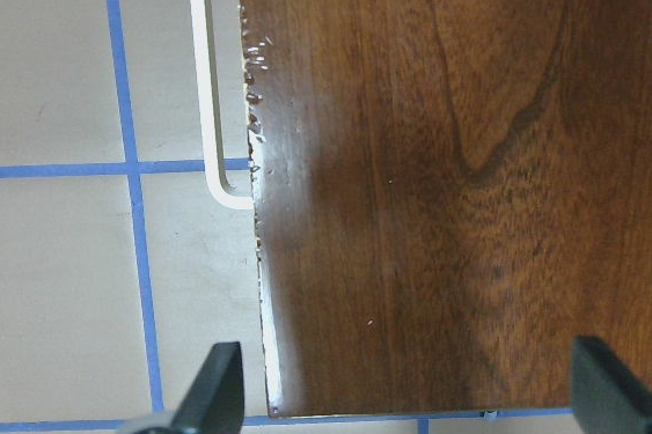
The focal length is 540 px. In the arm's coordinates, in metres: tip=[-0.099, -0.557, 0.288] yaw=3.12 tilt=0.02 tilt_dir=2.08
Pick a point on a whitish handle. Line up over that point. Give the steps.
Whitish handle: pixel (205, 52)
Going straight down, the gripper lands at: (388, 262)
Error right in the image ~ -0.091 m
Error up in the image ~ 0.098 m
Image right, in the arm's axes = (cos(yaw), sin(yaw)) = (cos(3.12), sin(3.12)) = (-1.000, 0.022)
Image up, in the arm's axes = (-sin(yaw), cos(yaw)) = (-0.022, -1.000)
Move = error right * image right + error up * image up = -0.091 * (-1.000, 0.022) + 0.098 * (-0.022, -1.000) = (0.089, -0.100) m
Goal = tip + move = (-0.099, -0.557) + (0.089, -0.100) = (-0.010, -0.657) m
Distance to move = sqrt(0.089**2 + (-0.100)**2) = 0.134 m
Lined up before the move (within 0.02 m)? 0.134 >= 0.02, so no
